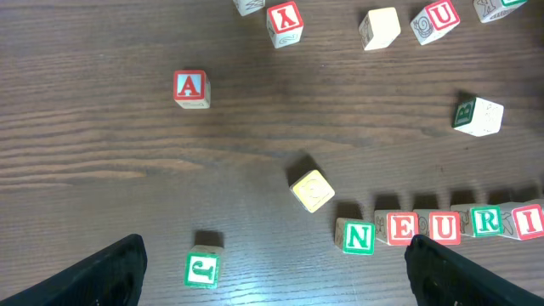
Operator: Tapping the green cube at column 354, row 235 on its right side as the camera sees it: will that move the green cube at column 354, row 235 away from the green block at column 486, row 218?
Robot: yes
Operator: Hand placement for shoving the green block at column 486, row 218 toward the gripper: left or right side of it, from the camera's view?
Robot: right
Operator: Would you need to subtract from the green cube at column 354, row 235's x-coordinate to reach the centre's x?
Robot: yes
